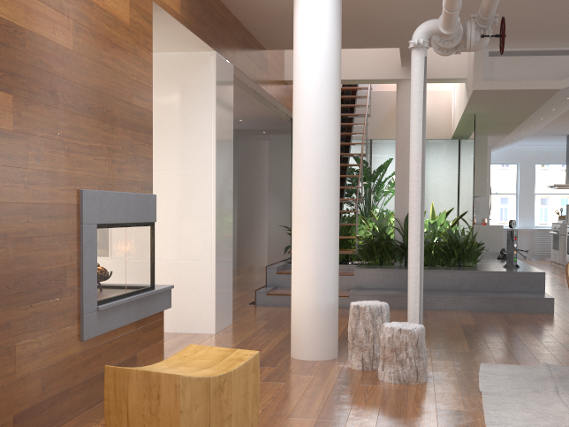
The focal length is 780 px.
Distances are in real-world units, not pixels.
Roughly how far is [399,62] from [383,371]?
215 inches

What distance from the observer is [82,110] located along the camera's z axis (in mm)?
3864

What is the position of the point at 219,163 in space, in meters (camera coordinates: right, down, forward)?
(-0.53, -0.41, 6.49)

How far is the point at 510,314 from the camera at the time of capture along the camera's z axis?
25.3 feet

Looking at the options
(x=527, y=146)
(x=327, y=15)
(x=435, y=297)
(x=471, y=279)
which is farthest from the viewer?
(x=527, y=146)

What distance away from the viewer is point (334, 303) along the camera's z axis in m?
5.30

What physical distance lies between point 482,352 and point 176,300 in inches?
98.0

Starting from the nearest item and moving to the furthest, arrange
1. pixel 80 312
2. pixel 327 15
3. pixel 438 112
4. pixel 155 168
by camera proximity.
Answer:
pixel 80 312
pixel 327 15
pixel 155 168
pixel 438 112

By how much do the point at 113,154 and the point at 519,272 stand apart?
5547mm

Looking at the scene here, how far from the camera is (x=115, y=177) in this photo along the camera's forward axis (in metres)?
4.27

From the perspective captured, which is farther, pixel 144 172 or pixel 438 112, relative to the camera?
pixel 438 112

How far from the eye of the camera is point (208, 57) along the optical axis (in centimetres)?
638

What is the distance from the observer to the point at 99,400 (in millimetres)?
4047

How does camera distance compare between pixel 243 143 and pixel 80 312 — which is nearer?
pixel 80 312

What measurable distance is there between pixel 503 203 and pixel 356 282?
9935mm

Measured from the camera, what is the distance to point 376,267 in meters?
8.96

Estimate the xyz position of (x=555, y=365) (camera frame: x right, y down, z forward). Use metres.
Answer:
(1.77, 0.99, 5.02)

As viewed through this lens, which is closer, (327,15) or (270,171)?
(327,15)

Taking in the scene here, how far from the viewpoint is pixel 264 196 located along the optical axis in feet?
46.4

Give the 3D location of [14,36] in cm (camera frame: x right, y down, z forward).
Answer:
(-108, -71, 323)

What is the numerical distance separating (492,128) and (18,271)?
375 inches

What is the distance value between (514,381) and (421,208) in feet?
4.51

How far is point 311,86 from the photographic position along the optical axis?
5.24 metres
